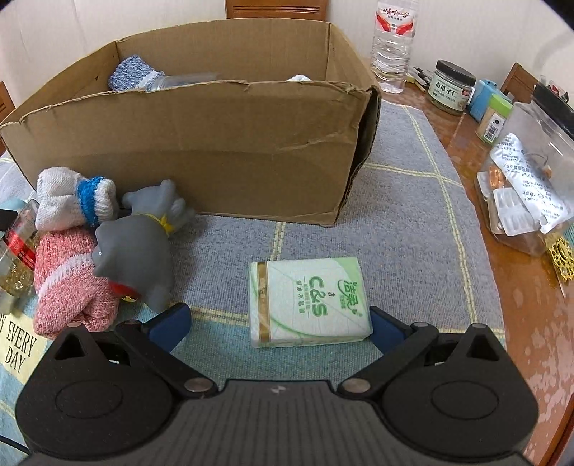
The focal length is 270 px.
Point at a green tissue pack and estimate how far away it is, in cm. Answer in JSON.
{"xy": [309, 301], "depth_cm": 12.4}
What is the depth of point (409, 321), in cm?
14.7
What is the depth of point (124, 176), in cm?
15.0
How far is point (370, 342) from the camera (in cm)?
14.0
